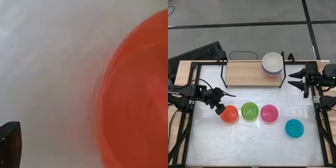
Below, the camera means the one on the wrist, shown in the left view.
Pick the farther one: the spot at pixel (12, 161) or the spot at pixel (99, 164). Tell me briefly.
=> The spot at pixel (99, 164) is deeper.
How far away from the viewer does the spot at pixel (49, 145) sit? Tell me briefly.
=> It's roughly 18.8 centimetres from the lens.
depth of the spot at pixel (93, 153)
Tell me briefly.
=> 19.4 centimetres.
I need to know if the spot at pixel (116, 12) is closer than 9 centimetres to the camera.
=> No
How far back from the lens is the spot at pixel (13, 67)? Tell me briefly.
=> I'd estimate 18.3 centimetres.
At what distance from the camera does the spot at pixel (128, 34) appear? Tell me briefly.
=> Somewhere near 20.0 centimetres.
